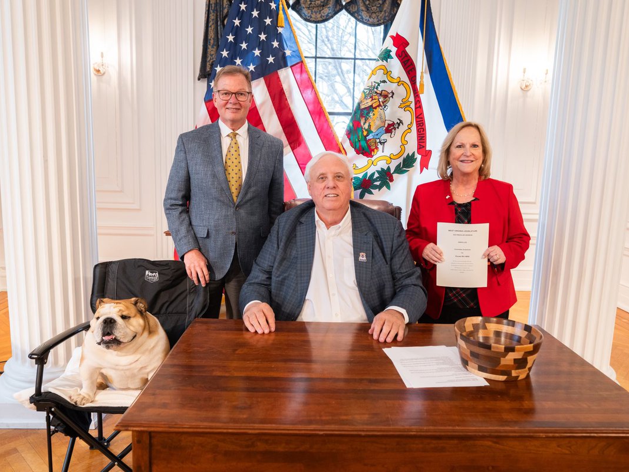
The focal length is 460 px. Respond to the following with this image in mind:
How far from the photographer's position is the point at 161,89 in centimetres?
510

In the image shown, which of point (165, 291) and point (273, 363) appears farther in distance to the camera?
point (165, 291)

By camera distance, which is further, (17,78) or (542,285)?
(542,285)

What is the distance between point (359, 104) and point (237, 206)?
223 cm

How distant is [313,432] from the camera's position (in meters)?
1.06

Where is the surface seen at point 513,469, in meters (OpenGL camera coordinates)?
(0.48, -0.56, -1.10)

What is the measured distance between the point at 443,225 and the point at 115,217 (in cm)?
439

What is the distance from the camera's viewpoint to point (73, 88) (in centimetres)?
238

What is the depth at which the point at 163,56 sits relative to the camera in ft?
16.6

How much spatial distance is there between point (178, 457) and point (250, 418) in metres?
0.20

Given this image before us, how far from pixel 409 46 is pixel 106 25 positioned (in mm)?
3290

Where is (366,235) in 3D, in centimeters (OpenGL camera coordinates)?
(23, 0, -204)

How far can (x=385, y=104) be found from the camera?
4073 mm

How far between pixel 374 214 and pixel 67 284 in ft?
5.45

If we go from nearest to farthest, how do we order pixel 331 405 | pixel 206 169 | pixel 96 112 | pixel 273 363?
pixel 331 405 < pixel 273 363 < pixel 206 169 < pixel 96 112

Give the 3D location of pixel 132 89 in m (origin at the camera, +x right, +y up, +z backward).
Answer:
(-1.98, 1.60, -5.13)

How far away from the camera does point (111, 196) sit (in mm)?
5323

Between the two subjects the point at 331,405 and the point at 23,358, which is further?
the point at 23,358

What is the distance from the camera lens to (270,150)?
2.46 metres

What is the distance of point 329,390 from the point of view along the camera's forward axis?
1233 millimetres

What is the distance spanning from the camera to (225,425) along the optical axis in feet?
3.51

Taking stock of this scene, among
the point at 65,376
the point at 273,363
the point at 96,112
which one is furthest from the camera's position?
the point at 96,112

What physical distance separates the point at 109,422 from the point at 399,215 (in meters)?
2.05
